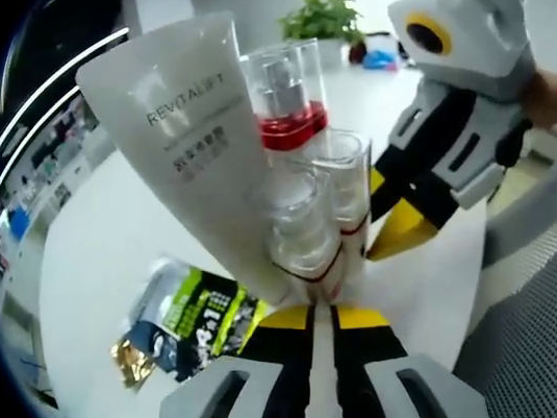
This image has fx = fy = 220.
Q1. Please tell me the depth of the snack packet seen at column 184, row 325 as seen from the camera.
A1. 6.7 inches

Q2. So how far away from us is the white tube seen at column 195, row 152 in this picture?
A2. 2.6 inches

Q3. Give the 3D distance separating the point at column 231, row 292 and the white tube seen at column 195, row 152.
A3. 5.9 inches

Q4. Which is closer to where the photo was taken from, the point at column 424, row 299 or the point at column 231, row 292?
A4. The point at column 424, row 299

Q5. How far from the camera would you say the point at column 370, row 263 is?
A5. 6.7 inches

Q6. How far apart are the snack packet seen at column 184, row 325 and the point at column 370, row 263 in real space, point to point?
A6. 7.0 inches

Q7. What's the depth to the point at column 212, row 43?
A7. 2.3 inches

